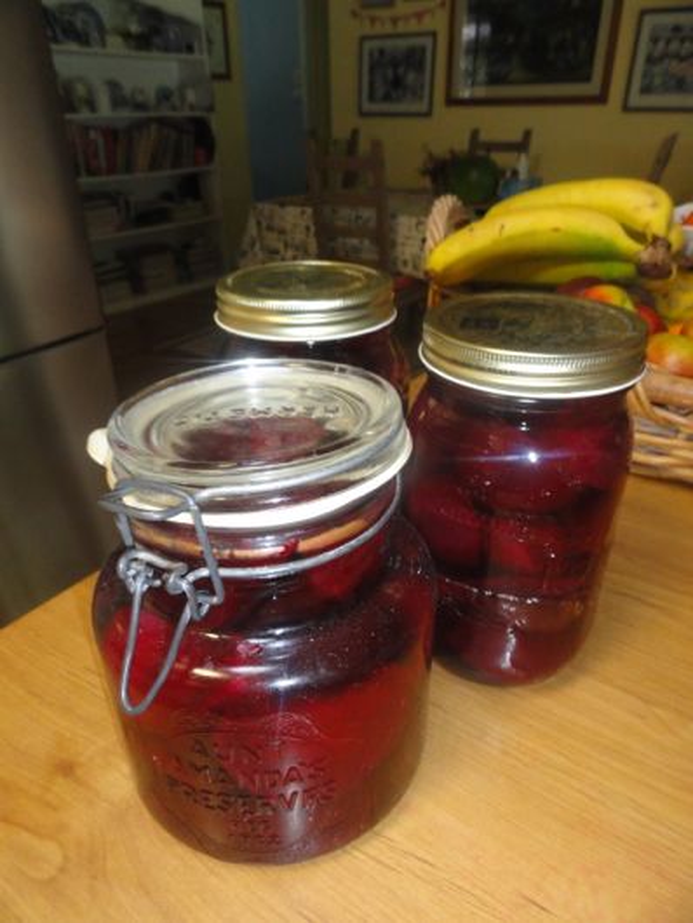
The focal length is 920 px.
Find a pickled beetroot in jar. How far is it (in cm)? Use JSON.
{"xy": [267, 605], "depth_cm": 31.8}
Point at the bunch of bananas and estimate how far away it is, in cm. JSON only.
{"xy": [565, 235], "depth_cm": 57.2}
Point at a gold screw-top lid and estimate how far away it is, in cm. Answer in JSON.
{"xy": [535, 343], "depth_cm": 37.3}
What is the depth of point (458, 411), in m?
0.40
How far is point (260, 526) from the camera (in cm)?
29.8
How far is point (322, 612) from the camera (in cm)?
32.6
